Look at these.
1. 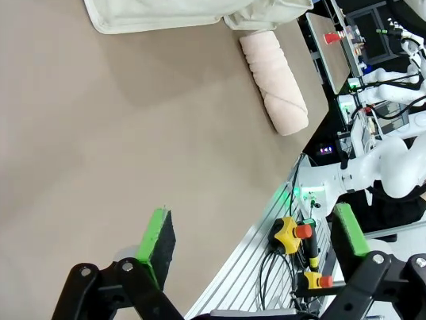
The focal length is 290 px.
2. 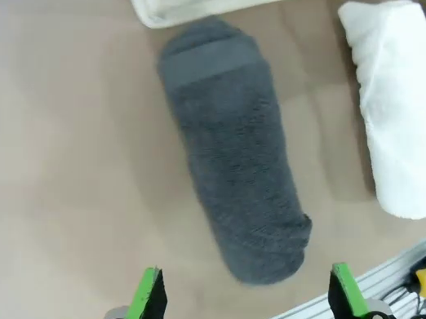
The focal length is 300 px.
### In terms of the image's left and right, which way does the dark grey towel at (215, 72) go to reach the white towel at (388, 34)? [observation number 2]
Right.

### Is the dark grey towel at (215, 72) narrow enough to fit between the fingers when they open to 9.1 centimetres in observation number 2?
Yes.

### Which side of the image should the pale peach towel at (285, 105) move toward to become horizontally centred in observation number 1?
Left.

